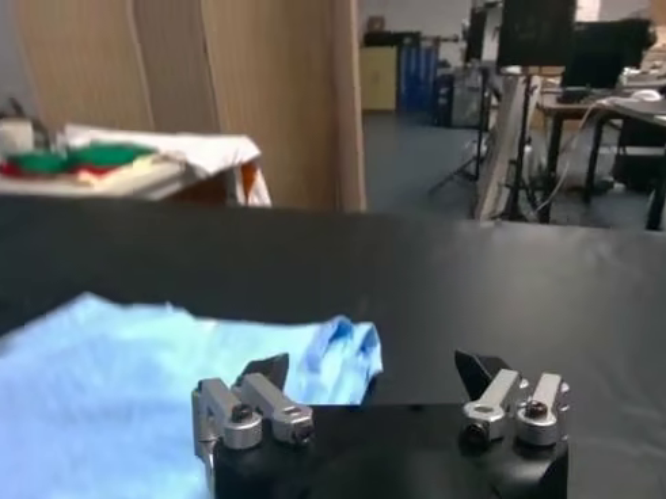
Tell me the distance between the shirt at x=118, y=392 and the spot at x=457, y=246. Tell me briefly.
Estimated: 36.7 cm.
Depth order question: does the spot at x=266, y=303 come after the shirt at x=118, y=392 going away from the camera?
Yes.
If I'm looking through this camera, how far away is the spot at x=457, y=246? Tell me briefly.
The spot at x=457, y=246 sits about 50.6 cm away.
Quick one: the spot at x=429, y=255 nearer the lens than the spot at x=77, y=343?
No.
